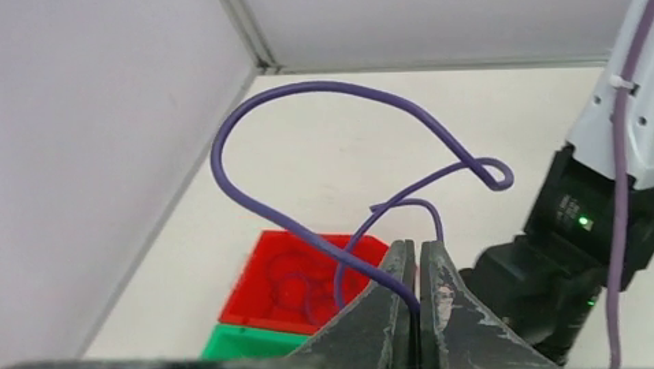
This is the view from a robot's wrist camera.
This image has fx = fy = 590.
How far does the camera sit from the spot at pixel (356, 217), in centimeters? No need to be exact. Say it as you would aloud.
Seventy-seven centimetres

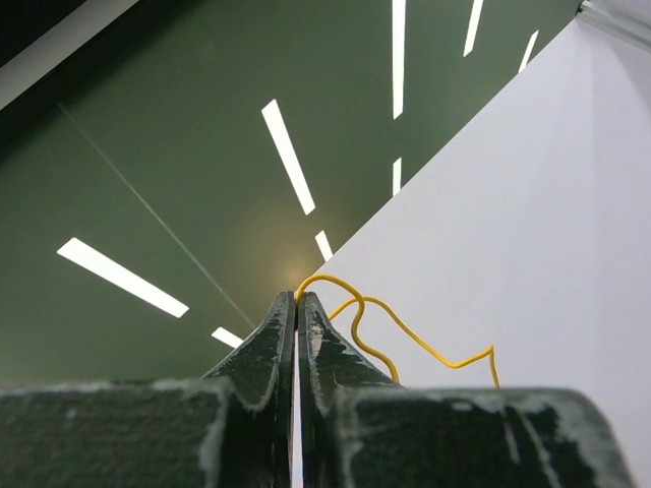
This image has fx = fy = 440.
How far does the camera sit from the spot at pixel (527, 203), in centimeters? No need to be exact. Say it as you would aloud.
Seventy centimetres

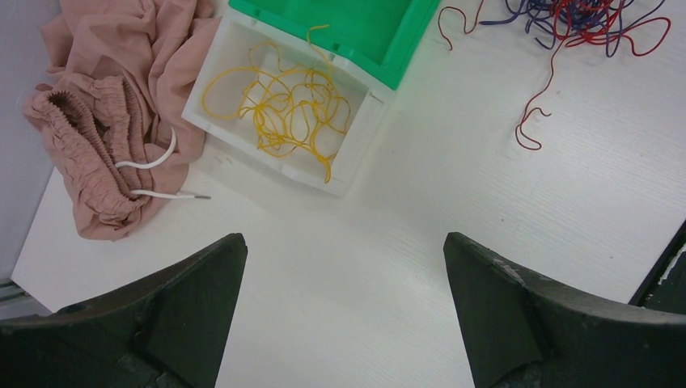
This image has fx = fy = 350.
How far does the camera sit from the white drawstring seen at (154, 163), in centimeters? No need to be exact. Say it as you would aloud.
Forty centimetres

